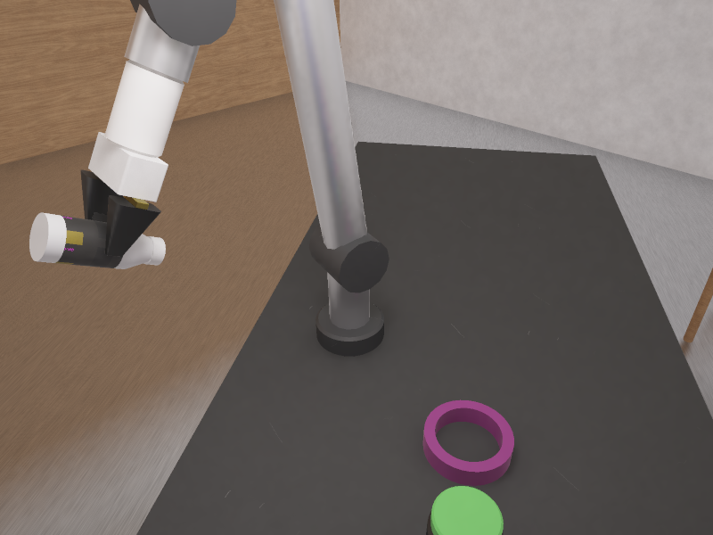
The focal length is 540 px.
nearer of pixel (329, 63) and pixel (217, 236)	pixel (329, 63)
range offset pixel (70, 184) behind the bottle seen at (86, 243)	229.4 cm
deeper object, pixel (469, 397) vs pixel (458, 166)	pixel (458, 166)
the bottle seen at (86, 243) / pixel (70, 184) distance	263.8 cm
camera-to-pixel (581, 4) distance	287.9 cm
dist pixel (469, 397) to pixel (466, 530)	26.6 cm
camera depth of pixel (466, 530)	43.3 cm
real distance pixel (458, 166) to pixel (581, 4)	216.8 cm
